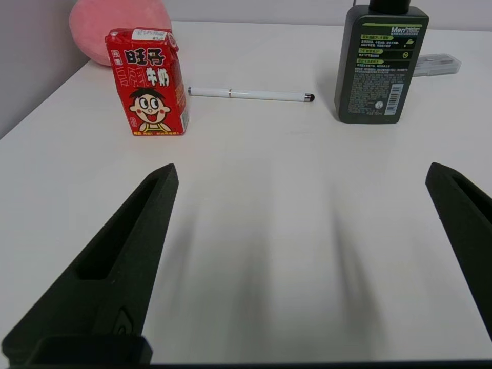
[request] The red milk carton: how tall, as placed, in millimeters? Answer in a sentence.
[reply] Its top is 89 millimeters up.
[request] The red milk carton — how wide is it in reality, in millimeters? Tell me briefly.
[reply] Around 53 millimeters, I'd say.
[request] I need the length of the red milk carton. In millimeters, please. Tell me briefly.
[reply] Roughly 90 millimeters.
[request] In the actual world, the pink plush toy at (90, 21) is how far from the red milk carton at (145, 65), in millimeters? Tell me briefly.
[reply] Best guess: 180 millimeters.
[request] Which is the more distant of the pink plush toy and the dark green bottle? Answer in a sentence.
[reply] The more distant is the pink plush toy.
